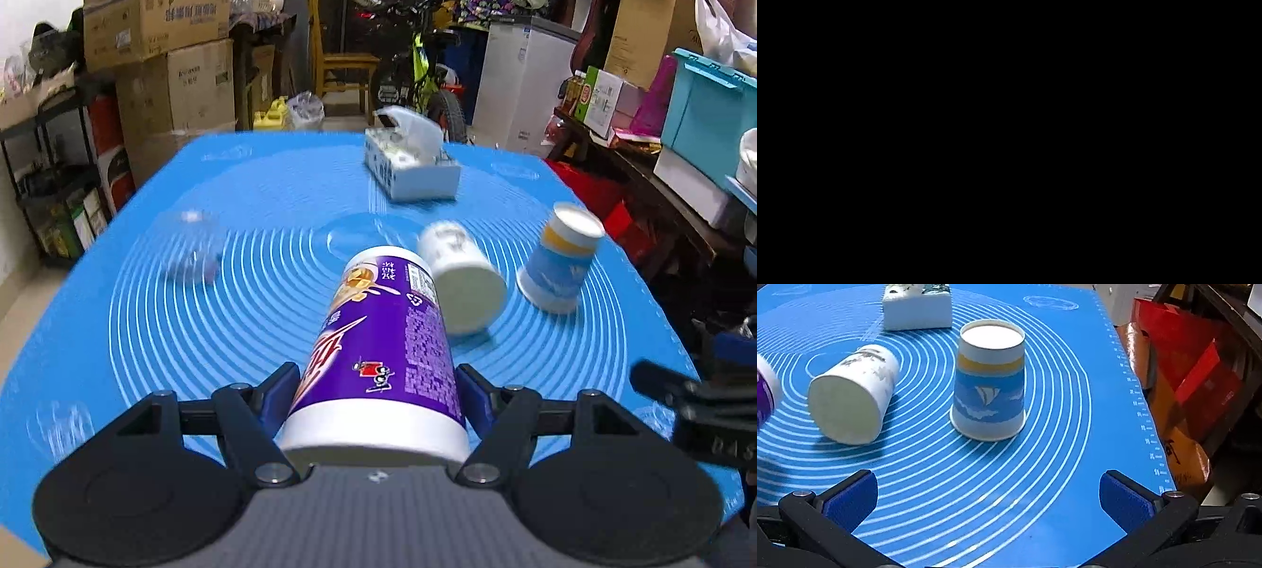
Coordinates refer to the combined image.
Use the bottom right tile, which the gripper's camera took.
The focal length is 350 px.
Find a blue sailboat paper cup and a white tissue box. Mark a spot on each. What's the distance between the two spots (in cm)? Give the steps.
Blue sailboat paper cup: pixel (989, 382), depth ≈ 26.5 cm
White tissue box: pixel (917, 299), depth ≈ 41.9 cm
Gap across the image ≈ 14.4 cm
Depth gap = 41.9 - 26.5 = 15.4 cm
Straight-line distance = √(gap across the image² + depth gap²) = √(14.4² + 15.4²) = 21.1 cm
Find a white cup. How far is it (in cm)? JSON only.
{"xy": [853, 394], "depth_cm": 24.9}
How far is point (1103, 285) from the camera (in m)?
1.712
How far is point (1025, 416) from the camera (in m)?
0.319
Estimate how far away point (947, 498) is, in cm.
24.1
